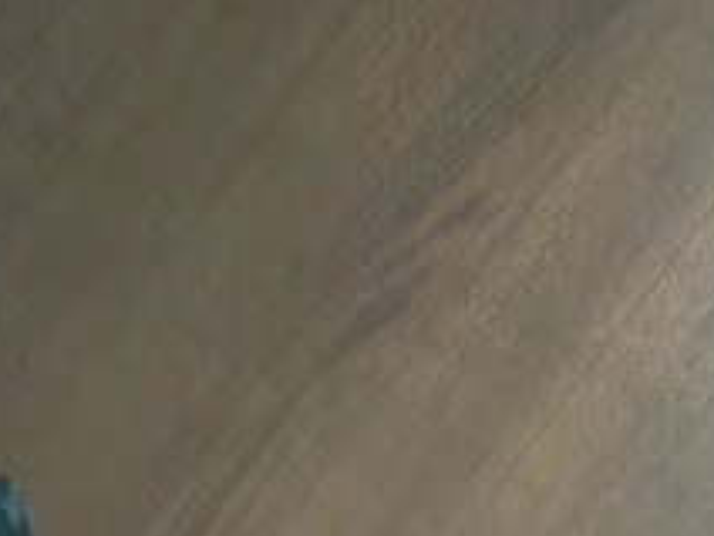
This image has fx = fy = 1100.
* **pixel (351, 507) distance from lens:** 18 inches.
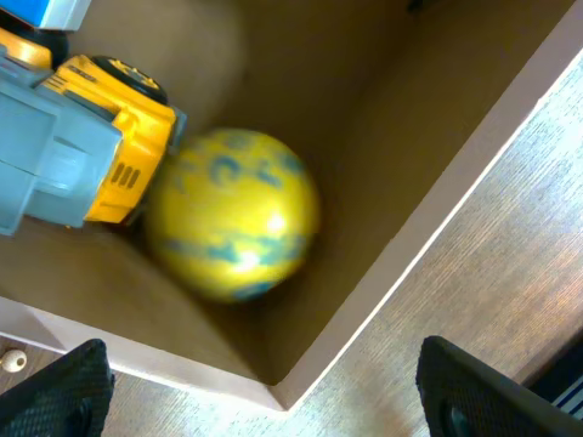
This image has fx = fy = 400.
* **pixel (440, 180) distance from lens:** 5 inches.
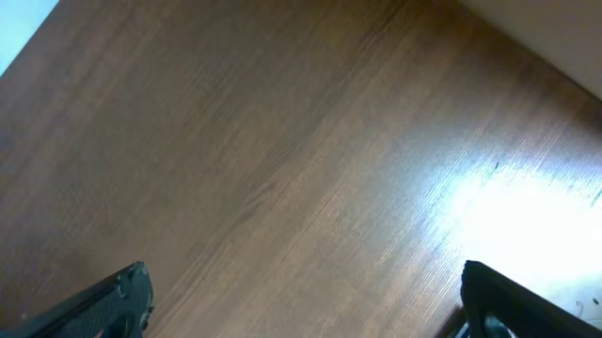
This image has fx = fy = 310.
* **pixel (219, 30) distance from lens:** 18 inches.
